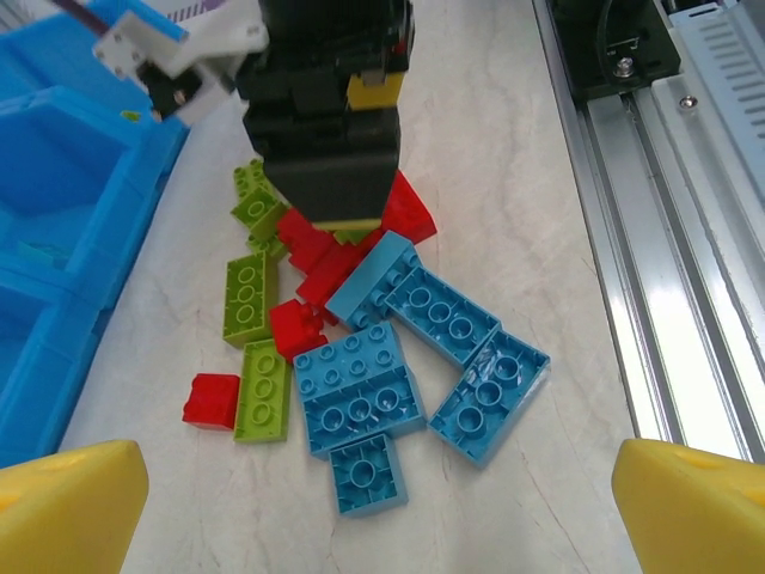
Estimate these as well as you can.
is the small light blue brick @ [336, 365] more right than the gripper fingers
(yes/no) no
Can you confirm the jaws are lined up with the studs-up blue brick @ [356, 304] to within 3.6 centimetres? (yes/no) no
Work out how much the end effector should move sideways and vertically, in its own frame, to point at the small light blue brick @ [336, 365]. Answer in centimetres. Shift 2.3 centimetres left and 8.8 centimetres down.
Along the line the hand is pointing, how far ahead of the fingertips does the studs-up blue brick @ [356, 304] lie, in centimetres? About 17.6 centimetres, forward only.
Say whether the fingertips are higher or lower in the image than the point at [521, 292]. The fingertips are lower in the image.
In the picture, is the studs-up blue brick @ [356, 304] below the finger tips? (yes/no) No.
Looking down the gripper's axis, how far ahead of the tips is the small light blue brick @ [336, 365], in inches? 6.2 inches.
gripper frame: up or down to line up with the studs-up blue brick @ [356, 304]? You'd move down.
